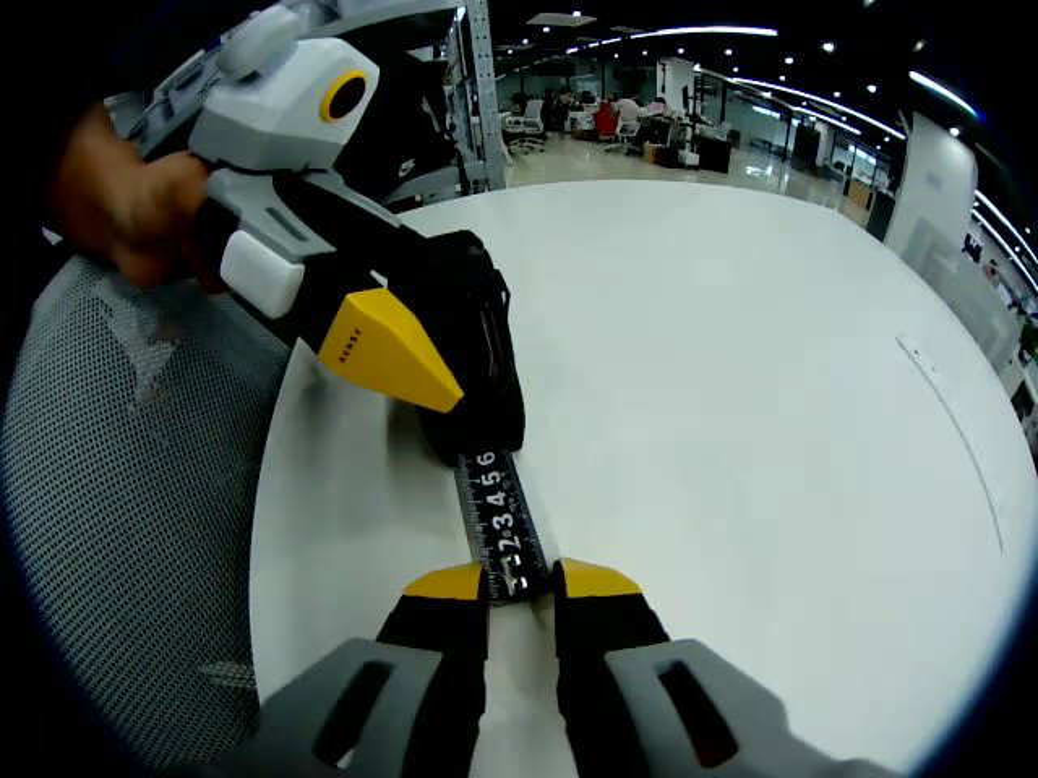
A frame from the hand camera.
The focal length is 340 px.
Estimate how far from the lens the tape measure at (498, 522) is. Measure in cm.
Around 12.6 cm
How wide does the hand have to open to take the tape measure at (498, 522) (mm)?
Around 25 mm
